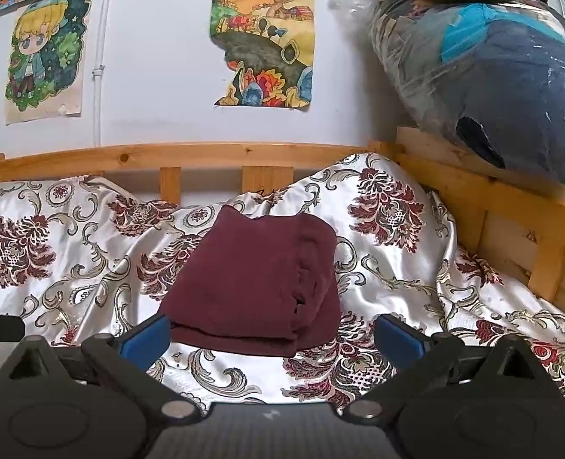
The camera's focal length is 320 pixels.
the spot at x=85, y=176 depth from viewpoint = 62.1 cm
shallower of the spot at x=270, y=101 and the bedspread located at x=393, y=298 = the bedspread located at x=393, y=298
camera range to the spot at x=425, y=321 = 33.6 cm
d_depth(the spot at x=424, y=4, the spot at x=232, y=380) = 14.5 cm
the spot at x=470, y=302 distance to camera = 34.3 cm
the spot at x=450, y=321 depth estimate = 30.6 cm
